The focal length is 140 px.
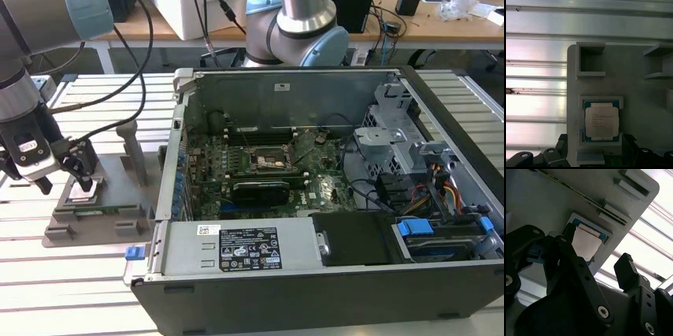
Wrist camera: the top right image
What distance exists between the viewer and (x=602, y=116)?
176 mm

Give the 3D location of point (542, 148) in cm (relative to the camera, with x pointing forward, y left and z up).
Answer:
(19.2, 6.8, -9.3)

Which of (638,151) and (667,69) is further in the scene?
(667,69)

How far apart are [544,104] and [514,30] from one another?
11.4cm

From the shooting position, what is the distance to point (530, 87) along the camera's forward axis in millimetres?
194

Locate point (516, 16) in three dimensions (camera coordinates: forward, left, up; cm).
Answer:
(19.4, 10.5, 9.6)

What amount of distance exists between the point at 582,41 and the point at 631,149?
0.152 meters

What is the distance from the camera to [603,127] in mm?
175

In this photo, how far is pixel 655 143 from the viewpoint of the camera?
0.193 metres

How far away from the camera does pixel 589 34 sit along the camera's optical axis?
7.82 inches

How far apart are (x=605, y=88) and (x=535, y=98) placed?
0.099 meters

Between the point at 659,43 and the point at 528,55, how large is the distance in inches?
6.70

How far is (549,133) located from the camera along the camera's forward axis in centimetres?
19.2

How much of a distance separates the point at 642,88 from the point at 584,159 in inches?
4.80

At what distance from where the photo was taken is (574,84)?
0.620 ft

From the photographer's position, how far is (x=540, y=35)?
0.196 m

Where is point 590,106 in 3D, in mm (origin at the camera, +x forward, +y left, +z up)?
(177, -2, -29)

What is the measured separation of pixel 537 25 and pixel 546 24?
0.041 feet

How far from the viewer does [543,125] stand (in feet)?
0.631

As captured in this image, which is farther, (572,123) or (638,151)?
(572,123)

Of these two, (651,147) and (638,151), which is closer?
(638,151)
